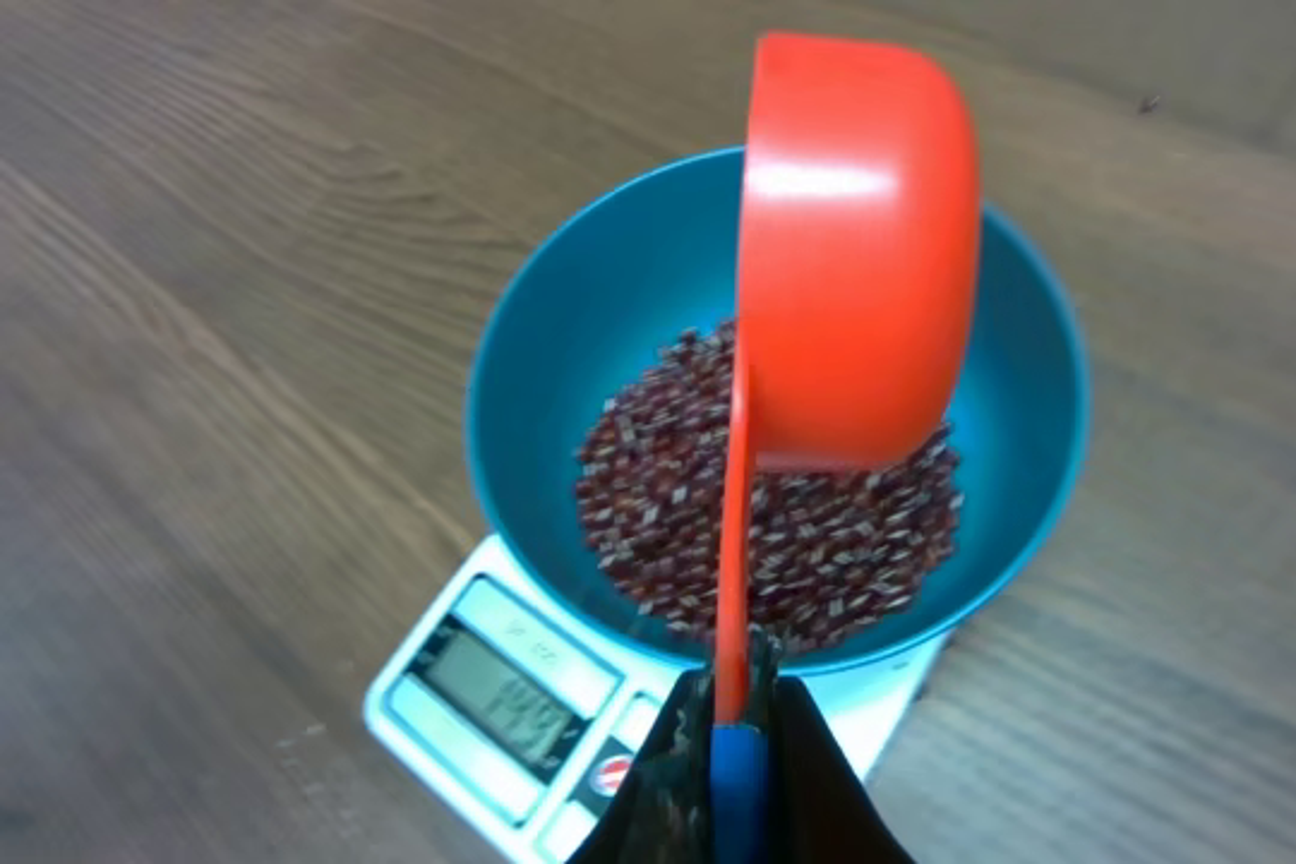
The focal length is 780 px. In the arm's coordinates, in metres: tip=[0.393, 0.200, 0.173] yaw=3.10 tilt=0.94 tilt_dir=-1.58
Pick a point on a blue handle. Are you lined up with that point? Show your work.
Blue handle: pixel (738, 745)
Where the gripper would land if lowered vertically: (760, 714)
Offset right in the picture ≈ -0.001 m
Offset up in the picture ≈ -0.007 m
Picture right, in the arm's axes = (cos(yaw), sin(yaw)) = (cos(3.10), sin(3.10)) = (-0.999, 0.042)
Picture up, in the arm's axes = (-sin(yaw), cos(yaw)) = (-0.042, -0.999)
Move = offset right × picture right + offset up × picture up = -0.001 × (-0.999, 0.042) + (-0.007) × (-0.042, -0.999) = (0.001, 0.007) m
New position = tip + move = (0.393, 0.200) + (0.001, 0.007) = (0.394, 0.207) m
Distance to move = √(0.001² + 0.007²) = 0.007 m
Lined up (within 0.02 m)? 0.007 < 0.02, so yes
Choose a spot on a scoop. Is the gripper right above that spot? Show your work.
Scoop: pixel (860, 183)
Where the gripper would land if lowered vertically: (760, 714)
Offset right in the picture ≈ 0.013 m
Offset up in the picture ≈ 0.053 m
Picture right, in the arm's axes = (cos(yaw), sin(yaw)) = (cos(3.10), sin(3.10)) = (-0.999, 0.042)
Picture up, in the arm's axes = (-sin(yaw), cos(yaw)) = (-0.042, -0.999)
Move = offset right × picture right + offset up × picture up = 0.013 × (-0.999, 0.042) + 0.053 × (-0.042, -0.999) = (-0.015, -0.052) m
New position = tip + move = (0.393, 0.200) + (-0.015, -0.052) = (0.378, 0.148) m
Distance to move = √((-0.015)² + (-0.052)²) = 0.054 m
Lined up (within 0.02 m)? 0.054 ≥ 0.02, so no
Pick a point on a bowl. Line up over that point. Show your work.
Bowl: pixel (627, 279)
Where the gripper would land if lowered vertically: (760, 714)
Offset right in the picture ≈ -0.052 m
Offset up in the picture ≈ 0.157 m
Picture right, in the arm's axes = (cos(yaw), sin(yaw)) = (cos(3.10), sin(3.10)) = (-0.999, 0.042)
Picture up, in the arm's axes = (-sin(yaw), cos(yaw)) = (-0.042, -0.999)
Move = offset right × picture right + offset up × picture up = -0.052 × (-0.999, 0.042) + 0.157 × (-0.042, -0.999) = (0.045, -0.159) m
New position = tip + move = (0.393, 0.200) + (0.045, -0.159) = (0.438, 0.041) m
Distance to move = √(0.045² + (-0.159)²) = 0.165 m
Lined up before the move (within 0.02 m)? 0.165 ≥ 0.02, so no
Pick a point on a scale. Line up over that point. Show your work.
Scale: pixel (514, 699)
Where the gripper would land if lowered vertically: (760, 714)
Offset right in the picture ≈ -0.090 m
Offset up in the picture ≈ 0.030 m
Picture right, in the arm's axes = (cos(yaw), sin(yaw)) = (cos(3.10), sin(3.10)) = (-0.999, 0.042)
Picture up, in the arm's axes = (-sin(yaw), cos(yaw)) = (-0.042, -0.999)
Move = offset right × picture right + offset up × picture up = -0.090 × (-0.999, 0.042) + 0.030 × (-0.042, -0.999) = (0.089, -0.034) m
New position = tip + move = (0.393, 0.200) + (0.089, -0.034) = (0.482, 0.166) m
Distance to move = √(0.089² + (-0.034)²) = 0.095 m
Lined up before the move (within 0.02 m)? 0.095 ≥ 0.02, so no
